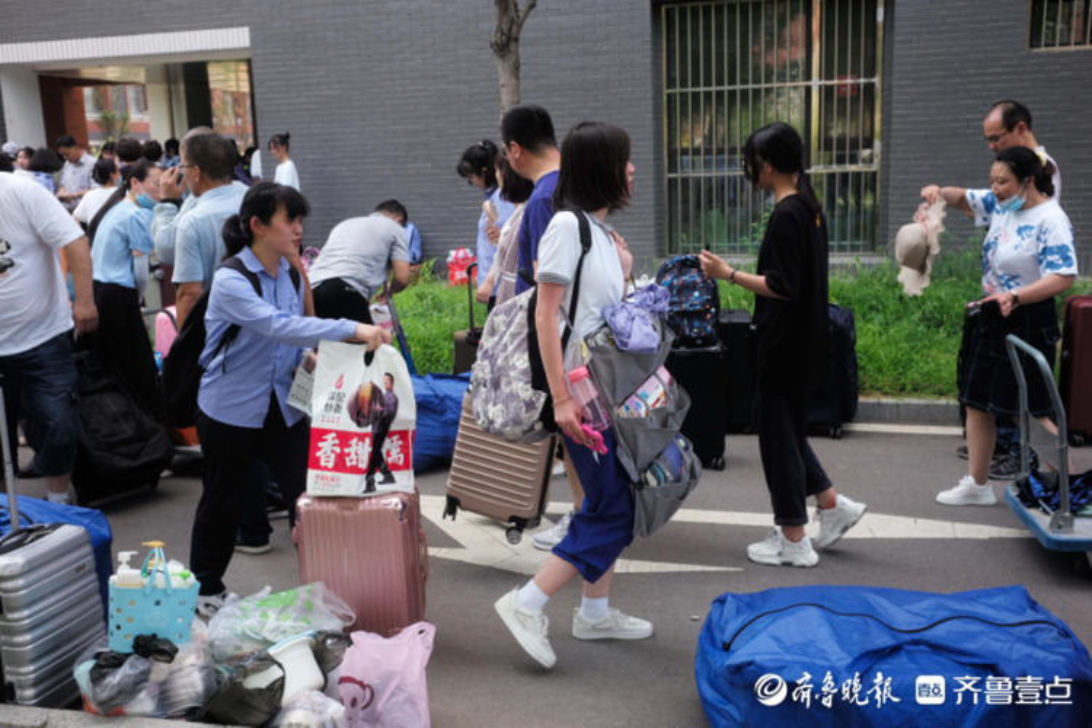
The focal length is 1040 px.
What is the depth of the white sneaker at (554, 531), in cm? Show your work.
Edge pixels: (532, 543), (572, 515)
Real size across the line of sight ≈ 23.8 cm
Size in pixels = √((572 - 532)² + (543 - 515)²) = 49 px
Depth = focal length · real size / size in pixels = 1040 · 23.8 / 49 = 505.1 cm
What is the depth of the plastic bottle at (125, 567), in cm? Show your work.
Edge pixels: (127, 550), (127, 587)
Real size across the line of sight ≈ 11.1 cm
Size in pixels = 587 - 550 = 37 px
Depth = focal length · real size / size in pixels = 1040 · 11.1 / 37 = 312.0 cm
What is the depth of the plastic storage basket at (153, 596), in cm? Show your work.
Edge pixels: (157, 540), (157, 636)
Real size across the line of sight ≈ 28.7 cm
Size in pixels = 636 - 540 = 96 px
Depth = focal length · real size / size in pixels = 1040 · 28.7 / 96 = 310.9 cm
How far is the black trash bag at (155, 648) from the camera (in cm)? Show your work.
Edge pixels: (133, 641), (178, 652)
Real size across the line of sight ≈ 13.7 cm
Size in pixels = √((178 - 133)² + (652 - 641)²) = 46 px
Depth = focal length · real size / size in pixels = 1040 · 13.7 / 46 = 309.7 cm
